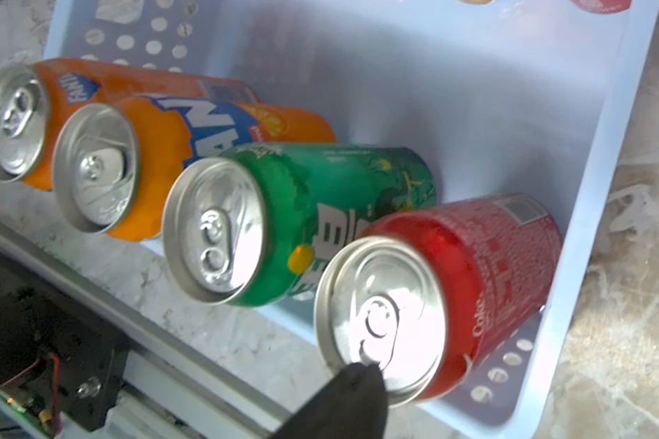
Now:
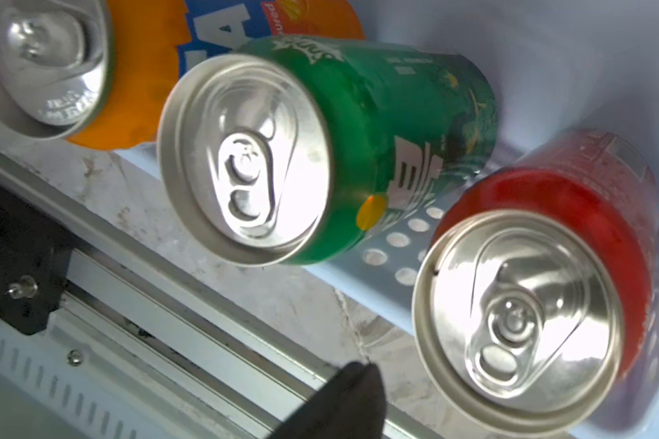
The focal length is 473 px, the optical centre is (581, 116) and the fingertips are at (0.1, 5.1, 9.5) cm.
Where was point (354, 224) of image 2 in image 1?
[287, 269]
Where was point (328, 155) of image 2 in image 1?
[263, 218]
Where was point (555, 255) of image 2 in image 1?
[409, 269]
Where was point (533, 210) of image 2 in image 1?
[387, 237]
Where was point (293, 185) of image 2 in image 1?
[242, 243]
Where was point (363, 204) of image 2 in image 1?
[292, 253]
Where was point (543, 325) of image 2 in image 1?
[399, 321]
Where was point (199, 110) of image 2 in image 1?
[191, 200]
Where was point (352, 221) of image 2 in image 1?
[284, 266]
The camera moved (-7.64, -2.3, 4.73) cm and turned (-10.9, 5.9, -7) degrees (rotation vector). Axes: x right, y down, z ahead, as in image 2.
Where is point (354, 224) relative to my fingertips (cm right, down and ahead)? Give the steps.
In image 1: (287, 269)
Lens distortion: small
Without the rotation = (287, 269) rotated by (10.9, -5.9, 7) degrees = (215, 141)
Shift in x = 215 - 354 = -139 px
Pixels from centre = 215 - 581 = -366 px
Depth = (focal length * move right - pixels from centre * move ahead) / shift = (473 * (-7.64) - (-366) * 4.73) / (-139) = (-3613.72 - (-1731.18)) / (-139) = -1882.54 / (-139) = 13.5 cm
Right of the camera ≈ -6.5 cm
Down from the camera ≈ 2.9 cm
Offset = (right, down, depth) - fingertips = (-6.5, 2.9, 13.5) - (0.1, 5.1, 9.5) = (-6.6, -2.2, 4.0) cm
Is that point where the fingertips would close? no
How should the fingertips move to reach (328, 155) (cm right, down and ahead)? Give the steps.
In image 1: (263, 218)
Lens distortion: small
Without the rotation = (263, 218) rotated by (10.9, -5.9, 7) degrees = (187, 86)
Shift in x = 187 - 328 = -141 px
Pixels from centre = 187 - 581 = -394 px
Depth = (focal length * move right - pixels from centre * move ahead) / shift = (473 * (-7.64) - (-394) * 4.73) / (-141) = (-3613.72 - (-1863.62)) / (-141) = -1750.1 / (-141) = 12.4 cm
Right of the camera = (x - centre x) * depth / focal length = (328 - 581) * 12.4 / 473 = -6.6 cm
Down from the camera = (y - centre y) * depth / focal length = (155 - 116) * 12.4 / 473 = 1.0 cm
Offset = (right, down, depth) - fingertips = (-6.6, 1.0, 12.4) - (0.1, 5.1, 9.5) = (-6.7, -4.1, 2.9) cm
Is that point where the fingertips would close? no
